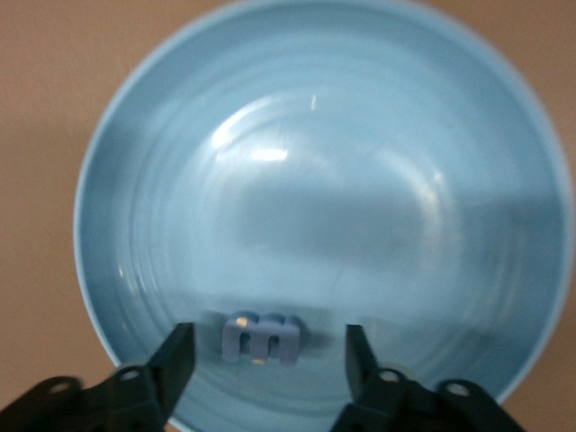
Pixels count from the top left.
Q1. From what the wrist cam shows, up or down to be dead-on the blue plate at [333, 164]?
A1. Up.

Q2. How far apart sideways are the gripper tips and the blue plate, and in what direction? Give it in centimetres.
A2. 2.9 centimeters right.

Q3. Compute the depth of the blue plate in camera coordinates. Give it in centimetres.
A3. 15.4 centimeters.

